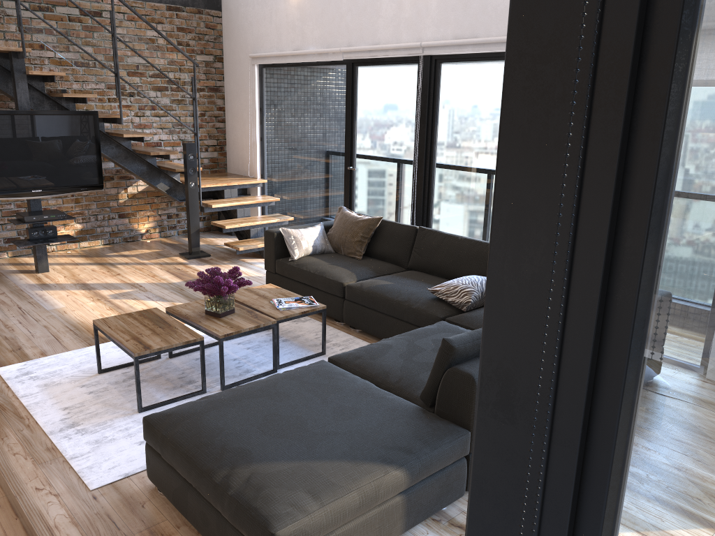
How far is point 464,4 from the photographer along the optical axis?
192 inches

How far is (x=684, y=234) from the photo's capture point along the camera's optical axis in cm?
57

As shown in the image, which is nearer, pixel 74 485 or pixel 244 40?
pixel 74 485

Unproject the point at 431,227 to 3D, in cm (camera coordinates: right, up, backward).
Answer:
(67, 46, -563)

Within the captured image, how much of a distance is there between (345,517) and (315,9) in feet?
17.6

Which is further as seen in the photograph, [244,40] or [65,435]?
[244,40]

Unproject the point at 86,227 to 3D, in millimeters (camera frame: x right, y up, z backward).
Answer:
(-3028, 556, -6929)

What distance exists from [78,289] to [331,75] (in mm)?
3185

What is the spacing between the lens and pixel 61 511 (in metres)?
2.56

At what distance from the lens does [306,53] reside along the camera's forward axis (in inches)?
249

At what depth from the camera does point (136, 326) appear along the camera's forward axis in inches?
143

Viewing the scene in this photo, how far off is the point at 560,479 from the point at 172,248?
22.3ft

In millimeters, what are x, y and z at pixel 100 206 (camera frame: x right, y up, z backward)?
(-2893, 804, -6980)

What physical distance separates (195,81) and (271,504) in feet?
17.3

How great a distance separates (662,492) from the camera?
24.7 inches

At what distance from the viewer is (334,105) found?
20.7 feet

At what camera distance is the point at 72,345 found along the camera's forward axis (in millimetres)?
4247

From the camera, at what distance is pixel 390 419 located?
2.61 m

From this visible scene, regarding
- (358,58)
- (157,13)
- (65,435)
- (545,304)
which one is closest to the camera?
(545,304)

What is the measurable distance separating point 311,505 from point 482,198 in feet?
11.8

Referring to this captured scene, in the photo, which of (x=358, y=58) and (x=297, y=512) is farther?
(x=358, y=58)

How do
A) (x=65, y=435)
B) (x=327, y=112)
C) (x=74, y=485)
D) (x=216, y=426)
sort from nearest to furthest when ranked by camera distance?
(x=216, y=426), (x=74, y=485), (x=65, y=435), (x=327, y=112)

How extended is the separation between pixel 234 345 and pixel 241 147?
155 inches
